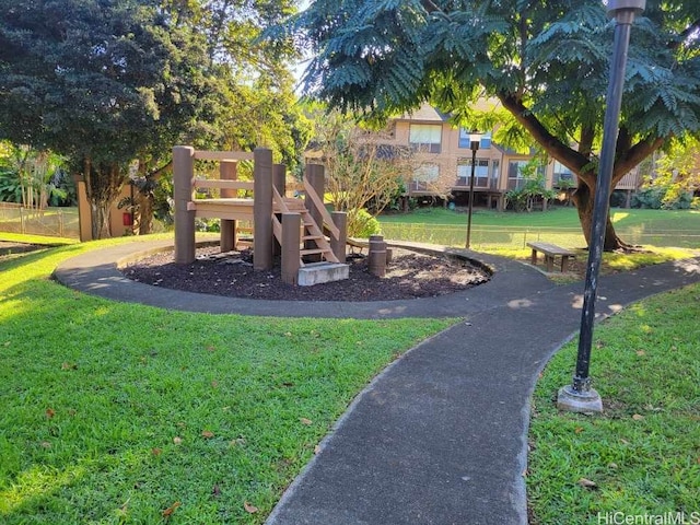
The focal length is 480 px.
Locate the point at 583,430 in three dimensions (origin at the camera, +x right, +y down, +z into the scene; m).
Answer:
(1.53, 1.10, 3.13)

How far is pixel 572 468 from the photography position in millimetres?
2717

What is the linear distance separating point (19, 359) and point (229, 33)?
45.4 feet

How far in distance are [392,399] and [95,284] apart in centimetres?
522

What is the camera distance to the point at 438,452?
9.26ft

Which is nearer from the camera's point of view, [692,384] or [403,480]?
[403,480]

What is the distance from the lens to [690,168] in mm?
18656

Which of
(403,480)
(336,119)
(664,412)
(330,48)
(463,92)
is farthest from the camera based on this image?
(336,119)

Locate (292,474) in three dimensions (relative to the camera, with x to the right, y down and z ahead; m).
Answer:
(-0.31, 1.15, 2.60)

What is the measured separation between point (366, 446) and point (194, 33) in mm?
14412

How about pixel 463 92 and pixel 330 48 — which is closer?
pixel 330 48

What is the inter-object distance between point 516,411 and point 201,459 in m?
2.12

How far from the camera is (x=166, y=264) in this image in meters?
8.80

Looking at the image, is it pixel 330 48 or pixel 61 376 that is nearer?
pixel 61 376

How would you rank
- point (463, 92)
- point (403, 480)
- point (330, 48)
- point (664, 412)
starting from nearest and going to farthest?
1. point (403, 480)
2. point (664, 412)
3. point (330, 48)
4. point (463, 92)

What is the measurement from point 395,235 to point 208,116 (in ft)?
26.9

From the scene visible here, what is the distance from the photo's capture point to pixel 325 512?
229 centimetres

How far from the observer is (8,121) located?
10.8 m

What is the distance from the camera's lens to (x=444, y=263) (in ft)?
33.4

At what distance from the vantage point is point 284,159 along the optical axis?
694 inches

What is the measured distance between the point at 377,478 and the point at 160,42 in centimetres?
1217

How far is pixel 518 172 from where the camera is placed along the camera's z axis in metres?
34.7

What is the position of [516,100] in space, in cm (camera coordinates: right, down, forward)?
(346, -337, 991)
